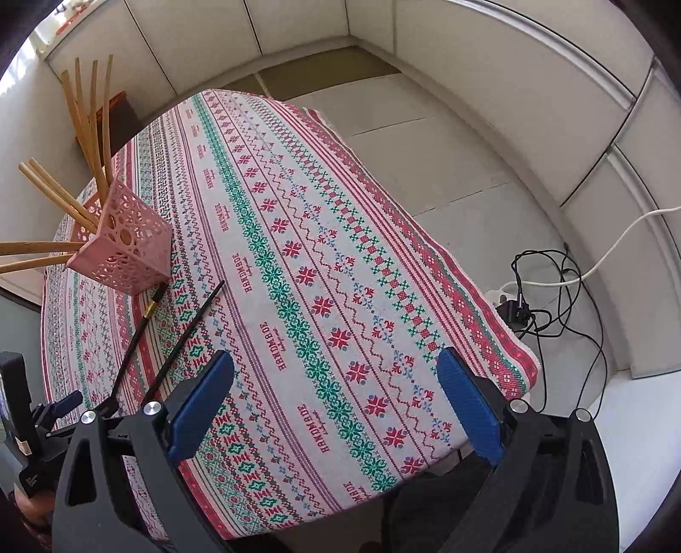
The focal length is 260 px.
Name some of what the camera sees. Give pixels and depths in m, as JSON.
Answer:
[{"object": "holder", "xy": [124, 242], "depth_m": 0.167}]

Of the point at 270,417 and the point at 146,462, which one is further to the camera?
the point at 270,417

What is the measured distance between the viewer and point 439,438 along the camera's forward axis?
0.157 metres

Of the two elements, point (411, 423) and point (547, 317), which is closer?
point (411, 423)

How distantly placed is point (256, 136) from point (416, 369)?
0.316 m

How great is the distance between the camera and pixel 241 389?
0.187 m

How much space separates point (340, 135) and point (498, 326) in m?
0.627

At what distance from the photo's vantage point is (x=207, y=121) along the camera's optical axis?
1.076ft

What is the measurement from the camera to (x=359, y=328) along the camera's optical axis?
0.193 m

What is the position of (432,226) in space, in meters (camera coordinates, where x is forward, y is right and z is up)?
(0.506, 0.197, 0.111)

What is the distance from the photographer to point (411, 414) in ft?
0.545

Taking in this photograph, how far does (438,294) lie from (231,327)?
0.169 metres

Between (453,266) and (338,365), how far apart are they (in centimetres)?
13.3

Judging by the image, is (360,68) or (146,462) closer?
(146,462)

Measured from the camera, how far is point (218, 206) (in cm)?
25.4

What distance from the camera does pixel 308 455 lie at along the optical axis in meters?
0.164

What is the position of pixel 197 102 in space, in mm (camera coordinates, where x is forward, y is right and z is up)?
(350, -255, 329)

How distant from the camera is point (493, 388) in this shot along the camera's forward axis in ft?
0.251
